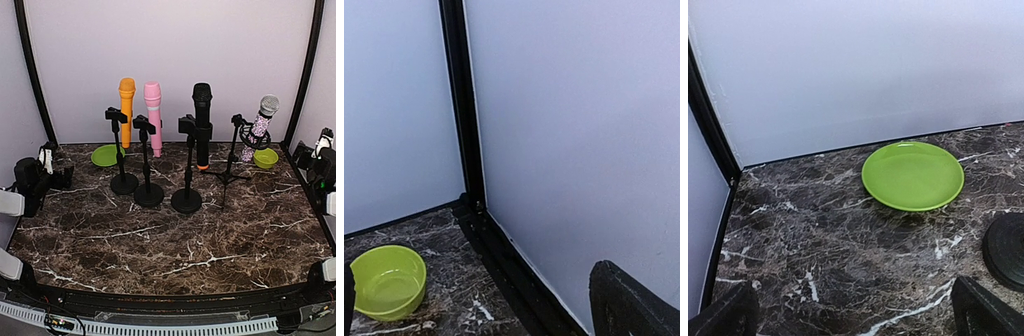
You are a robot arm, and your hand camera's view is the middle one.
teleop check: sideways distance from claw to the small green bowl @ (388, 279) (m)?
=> left: 0.117
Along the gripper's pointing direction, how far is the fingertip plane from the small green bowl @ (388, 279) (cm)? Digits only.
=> 16.9
